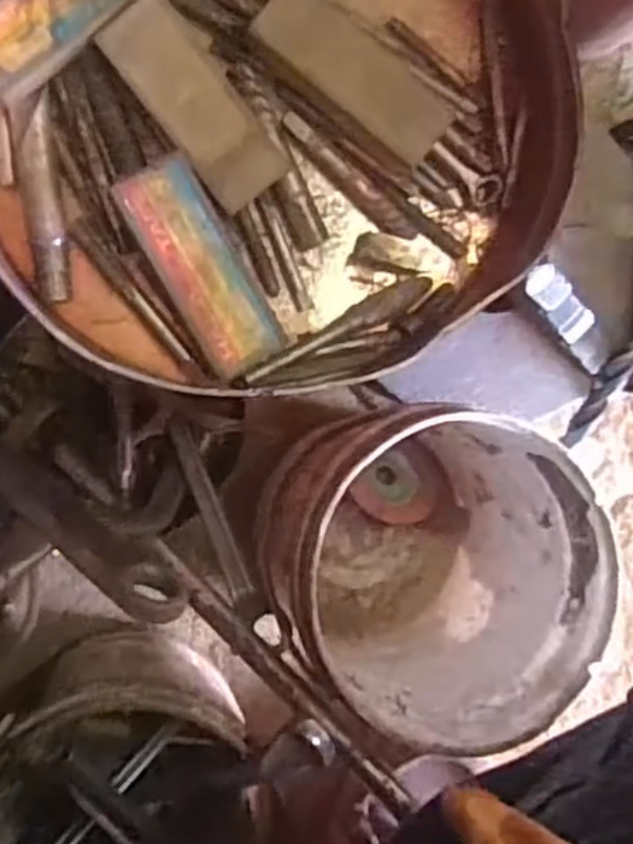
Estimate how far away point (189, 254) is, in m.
0.284
